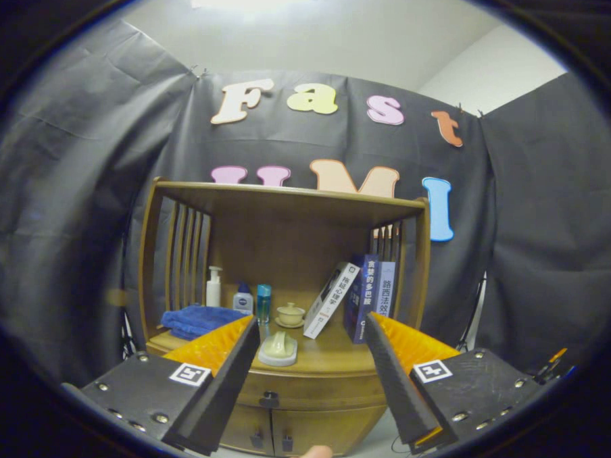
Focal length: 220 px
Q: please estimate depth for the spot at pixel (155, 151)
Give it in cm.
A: 73.1 cm
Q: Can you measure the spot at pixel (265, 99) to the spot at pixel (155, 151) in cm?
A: 58.3 cm
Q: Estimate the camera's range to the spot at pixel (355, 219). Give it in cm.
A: 60.5 cm
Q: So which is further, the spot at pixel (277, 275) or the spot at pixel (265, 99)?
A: the spot at pixel (265, 99)
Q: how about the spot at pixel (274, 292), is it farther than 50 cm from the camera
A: yes
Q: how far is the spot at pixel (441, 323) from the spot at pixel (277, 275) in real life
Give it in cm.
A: 78.4 cm
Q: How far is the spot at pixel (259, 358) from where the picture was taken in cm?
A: 37.9 cm
